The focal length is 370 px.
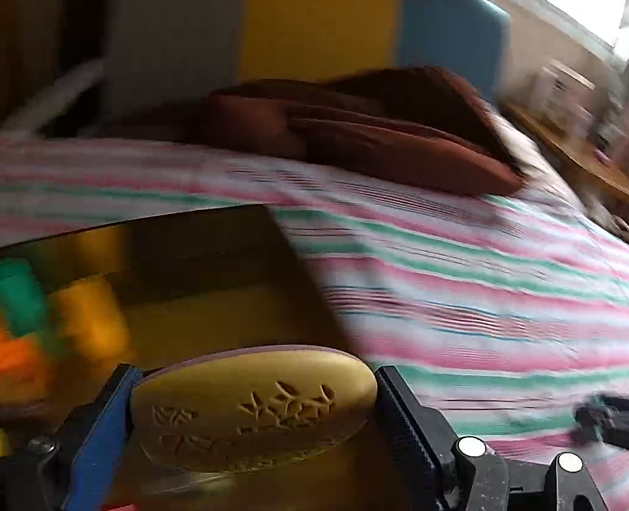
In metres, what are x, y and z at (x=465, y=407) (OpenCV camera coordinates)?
(0.128, 0.121, 0.271)

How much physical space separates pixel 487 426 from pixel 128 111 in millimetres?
1046

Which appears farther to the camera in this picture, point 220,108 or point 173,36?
point 173,36

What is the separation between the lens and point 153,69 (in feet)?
2.71

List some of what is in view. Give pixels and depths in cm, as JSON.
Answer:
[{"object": "yellow carved oval block", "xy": [251, 411], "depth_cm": 8.7}]

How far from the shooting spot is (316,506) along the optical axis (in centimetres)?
19.3

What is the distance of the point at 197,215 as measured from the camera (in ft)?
0.95

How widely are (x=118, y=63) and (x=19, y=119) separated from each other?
0.38 m

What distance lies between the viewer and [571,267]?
485 mm

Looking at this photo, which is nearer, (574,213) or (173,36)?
(574,213)

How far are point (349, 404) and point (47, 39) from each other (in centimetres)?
147.3

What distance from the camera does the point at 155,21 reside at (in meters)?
0.76

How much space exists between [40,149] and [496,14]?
118.5cm

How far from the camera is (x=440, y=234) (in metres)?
0.44

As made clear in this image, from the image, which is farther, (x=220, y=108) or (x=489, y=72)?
(x=489, y=72)

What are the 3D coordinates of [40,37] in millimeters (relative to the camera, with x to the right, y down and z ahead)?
(-929, -803, 888)

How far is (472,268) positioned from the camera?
1.345 feet

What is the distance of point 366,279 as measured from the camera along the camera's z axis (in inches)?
13.51
